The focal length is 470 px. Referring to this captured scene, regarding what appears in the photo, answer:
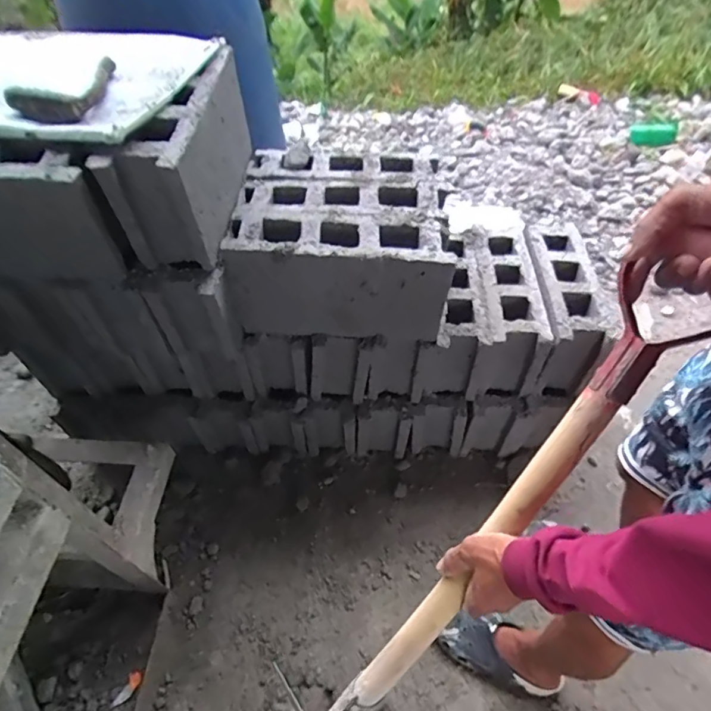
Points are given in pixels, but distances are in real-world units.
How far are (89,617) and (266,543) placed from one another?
1.299 feet

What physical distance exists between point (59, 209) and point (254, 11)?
1.077 metres

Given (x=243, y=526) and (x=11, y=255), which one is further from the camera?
(x=243, y=526)

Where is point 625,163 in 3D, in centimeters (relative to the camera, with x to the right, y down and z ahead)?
(134.1, -95.4, 235.8)

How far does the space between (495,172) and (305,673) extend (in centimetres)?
212.1

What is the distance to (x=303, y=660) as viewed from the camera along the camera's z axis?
96.9 centimetres

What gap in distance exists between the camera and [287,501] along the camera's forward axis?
3.900ft

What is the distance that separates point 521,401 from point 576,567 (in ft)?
2.482

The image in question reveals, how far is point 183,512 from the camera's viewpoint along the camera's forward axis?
1.181m

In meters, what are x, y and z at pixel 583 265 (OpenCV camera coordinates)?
(0.532, -0.209, 1.106)

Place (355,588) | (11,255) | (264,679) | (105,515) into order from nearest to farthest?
(11,255)
(264,679)
(355,588)
(105,515)

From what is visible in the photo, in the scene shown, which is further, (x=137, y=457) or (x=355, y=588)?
(x=355, y=588)

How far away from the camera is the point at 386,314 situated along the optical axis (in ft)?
2.998

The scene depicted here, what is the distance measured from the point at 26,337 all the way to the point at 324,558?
0.776m

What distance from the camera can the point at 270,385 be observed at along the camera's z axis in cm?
112.6

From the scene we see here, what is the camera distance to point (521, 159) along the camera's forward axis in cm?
234.0

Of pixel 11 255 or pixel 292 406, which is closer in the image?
pixel 11 255

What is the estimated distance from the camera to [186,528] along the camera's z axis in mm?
1151

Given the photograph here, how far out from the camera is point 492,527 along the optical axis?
49.4cm

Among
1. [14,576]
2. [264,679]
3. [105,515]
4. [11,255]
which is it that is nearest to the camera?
[14,576]

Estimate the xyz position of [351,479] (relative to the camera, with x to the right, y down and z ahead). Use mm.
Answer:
(-11, 318, 1221)

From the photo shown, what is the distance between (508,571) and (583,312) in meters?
0.716

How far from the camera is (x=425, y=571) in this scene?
1.079 metres
